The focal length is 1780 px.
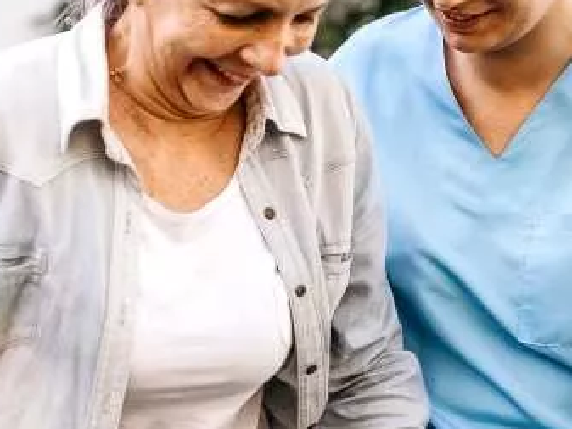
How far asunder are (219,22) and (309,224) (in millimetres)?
280

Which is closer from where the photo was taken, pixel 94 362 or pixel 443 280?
pixel 94 362

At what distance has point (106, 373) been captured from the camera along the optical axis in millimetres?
1739

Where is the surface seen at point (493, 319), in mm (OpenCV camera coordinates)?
(228, 117, 2026)

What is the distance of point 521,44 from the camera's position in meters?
2.06

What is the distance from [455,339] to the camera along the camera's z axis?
205 centimetres

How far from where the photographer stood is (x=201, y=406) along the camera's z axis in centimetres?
185

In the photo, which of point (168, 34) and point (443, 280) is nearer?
point (168, 34)

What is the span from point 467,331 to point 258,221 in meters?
0.33

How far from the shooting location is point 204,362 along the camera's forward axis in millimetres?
1790

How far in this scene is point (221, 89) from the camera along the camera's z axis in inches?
69.2

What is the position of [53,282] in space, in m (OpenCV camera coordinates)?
(-0.23, 0.07, 1.73)

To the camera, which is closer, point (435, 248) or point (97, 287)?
point (97, 287)

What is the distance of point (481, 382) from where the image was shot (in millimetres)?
2060

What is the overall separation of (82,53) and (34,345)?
298 mm

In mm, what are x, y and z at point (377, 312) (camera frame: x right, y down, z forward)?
(99, 107, 1961)

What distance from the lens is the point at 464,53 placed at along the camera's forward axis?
2.09 metres

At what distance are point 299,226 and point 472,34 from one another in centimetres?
31

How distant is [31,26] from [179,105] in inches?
213

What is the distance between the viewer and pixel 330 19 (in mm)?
7506

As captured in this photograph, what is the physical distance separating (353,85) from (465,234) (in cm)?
28
